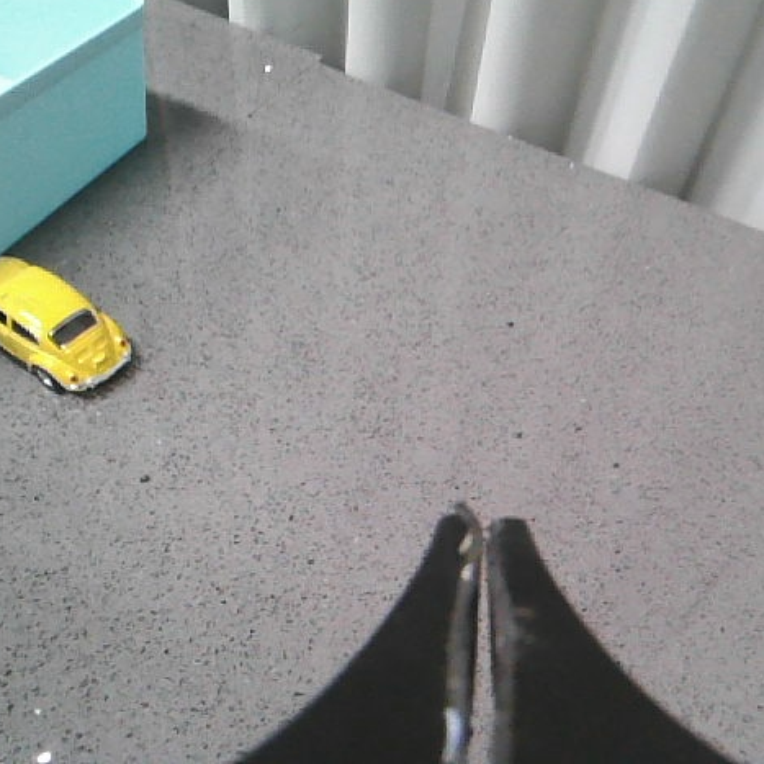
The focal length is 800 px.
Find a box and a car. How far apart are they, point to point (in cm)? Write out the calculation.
Box: pixel (41, 100), depth ≈ 46.9 cm
Car: pixel (44, 323), depth ≈ 42.5 cm
Difference across the image ≈ 13.3 cm
Depth difference = 46.9 - 42.5 = 4.4 cm
Distance = √(difference across the image² + depth difference²) = √(13.3² + 4.4²) = 14.0 cm
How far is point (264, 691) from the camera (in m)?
0.353
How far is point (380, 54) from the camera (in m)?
0.686
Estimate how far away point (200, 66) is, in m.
0.673
